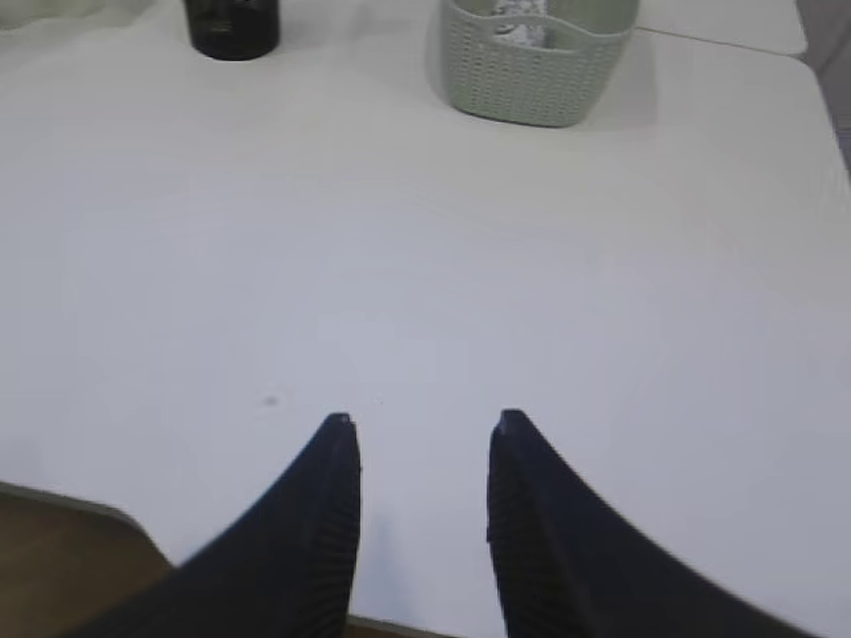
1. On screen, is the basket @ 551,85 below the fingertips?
no
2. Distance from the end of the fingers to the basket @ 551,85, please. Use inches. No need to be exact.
17 inches
